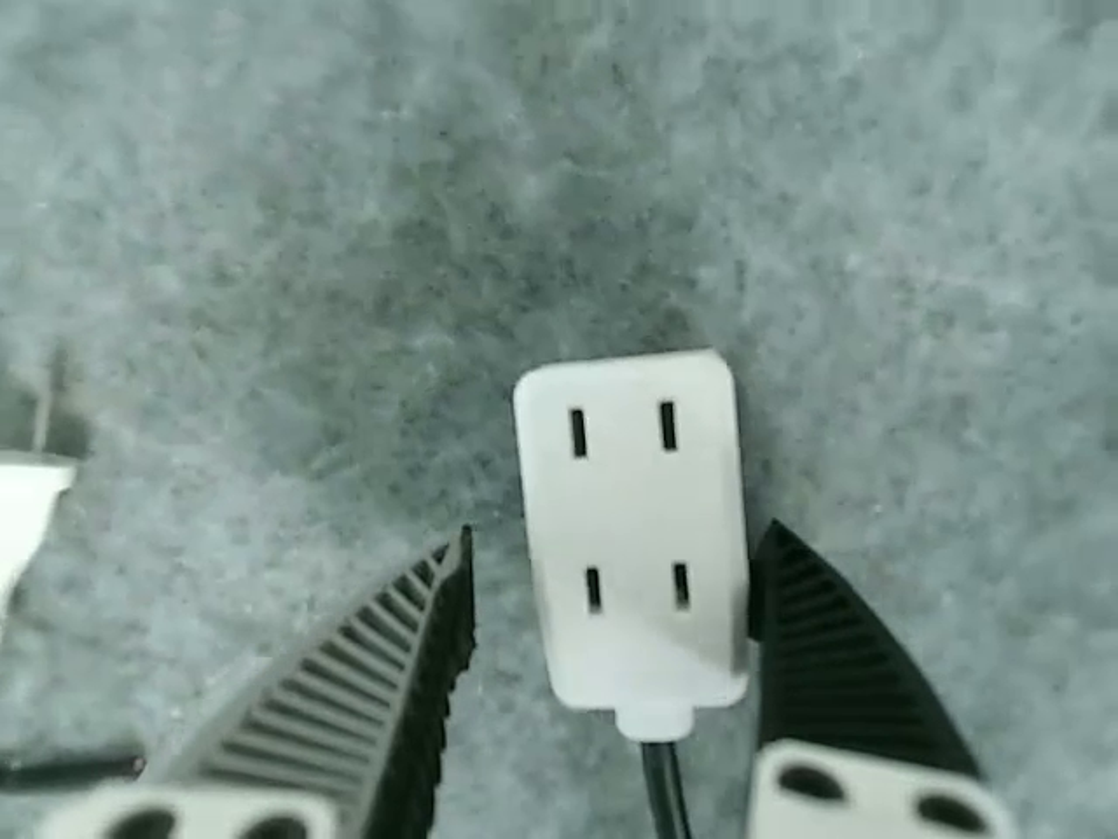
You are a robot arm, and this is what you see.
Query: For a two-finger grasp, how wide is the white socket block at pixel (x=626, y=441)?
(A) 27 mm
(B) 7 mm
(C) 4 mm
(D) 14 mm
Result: A
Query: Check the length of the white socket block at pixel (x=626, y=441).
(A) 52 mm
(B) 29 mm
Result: A
